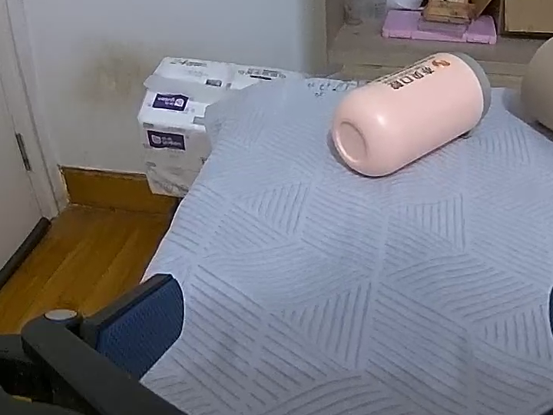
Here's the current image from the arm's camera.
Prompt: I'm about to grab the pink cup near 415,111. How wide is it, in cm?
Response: ~5.9 centimeters

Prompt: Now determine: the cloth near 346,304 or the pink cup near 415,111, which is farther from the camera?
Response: The pink cup

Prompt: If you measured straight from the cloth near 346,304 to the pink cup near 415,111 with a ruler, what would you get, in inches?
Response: ~5.6 inches

